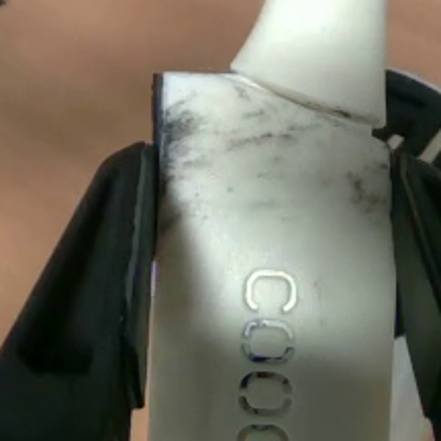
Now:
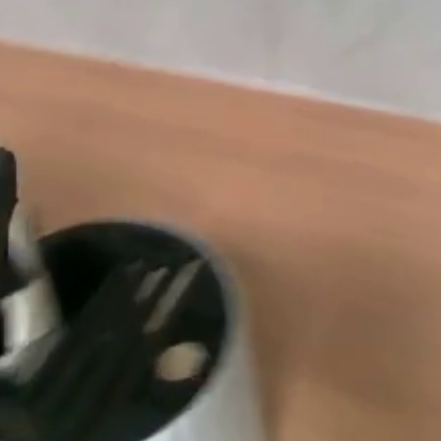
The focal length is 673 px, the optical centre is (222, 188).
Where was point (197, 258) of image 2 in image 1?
out of view
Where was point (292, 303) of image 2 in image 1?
out of view
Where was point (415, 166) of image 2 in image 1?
out of view
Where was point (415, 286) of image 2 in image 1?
out of view
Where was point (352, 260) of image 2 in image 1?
out of view
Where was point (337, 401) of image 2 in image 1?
out of view
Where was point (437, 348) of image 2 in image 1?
out of view
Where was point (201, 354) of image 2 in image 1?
out of view
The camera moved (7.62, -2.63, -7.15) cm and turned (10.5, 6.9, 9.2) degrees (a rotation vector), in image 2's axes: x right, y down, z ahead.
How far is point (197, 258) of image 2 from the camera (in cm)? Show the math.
Match in image 1: out of view, so can't triangulate
Estimated depth ≈ 36.9 cm
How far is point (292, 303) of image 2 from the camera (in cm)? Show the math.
Match in image 1: out of view, so can't triangulate
Estimated depth ≈ 59.4 cm
